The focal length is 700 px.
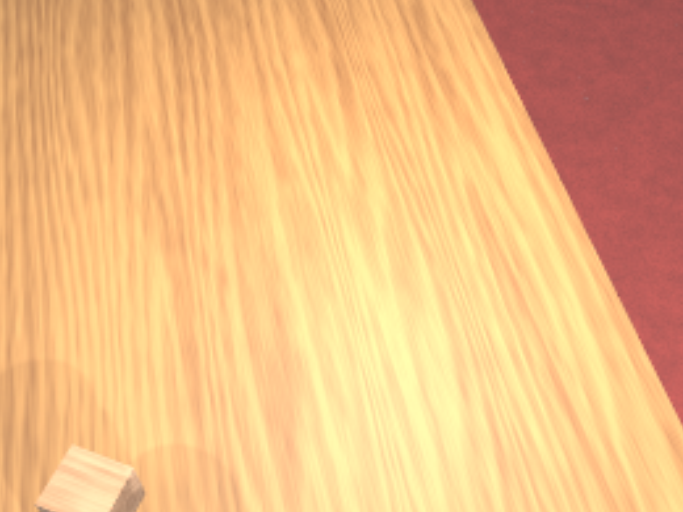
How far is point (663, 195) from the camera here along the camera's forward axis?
6.632ft

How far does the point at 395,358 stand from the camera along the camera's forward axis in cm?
56.1

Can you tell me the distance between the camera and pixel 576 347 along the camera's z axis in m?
0.581

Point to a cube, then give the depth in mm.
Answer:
(90, 492), 423 mm

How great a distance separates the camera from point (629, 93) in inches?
90.62

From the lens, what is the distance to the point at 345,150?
0.716m
